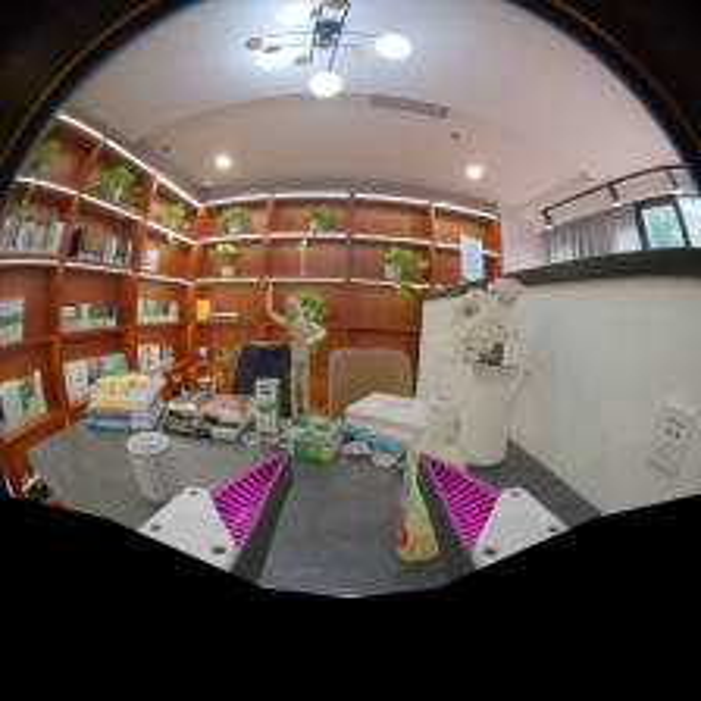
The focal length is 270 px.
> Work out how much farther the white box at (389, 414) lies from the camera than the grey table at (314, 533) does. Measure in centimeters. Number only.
27.9
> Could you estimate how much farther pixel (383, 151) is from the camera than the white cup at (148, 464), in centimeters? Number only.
150.0
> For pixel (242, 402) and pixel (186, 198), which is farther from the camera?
pixel (186, 198)
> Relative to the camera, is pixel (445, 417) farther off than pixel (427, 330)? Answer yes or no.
No
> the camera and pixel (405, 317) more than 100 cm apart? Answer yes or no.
Yes
